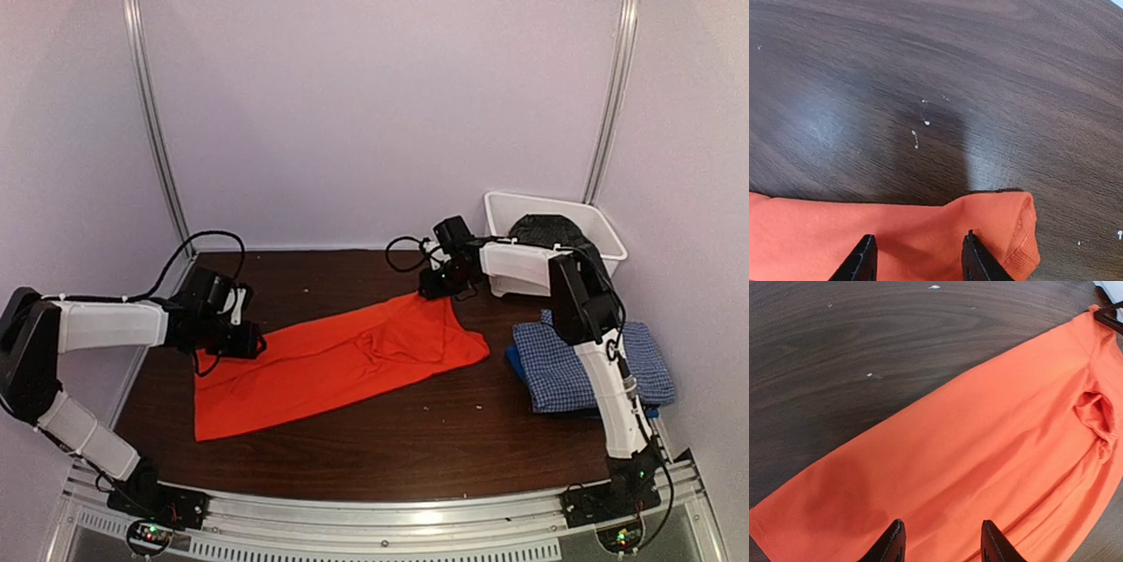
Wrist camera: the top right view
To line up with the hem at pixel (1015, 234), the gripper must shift right.
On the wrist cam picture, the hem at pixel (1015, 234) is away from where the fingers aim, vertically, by 0.4in up.
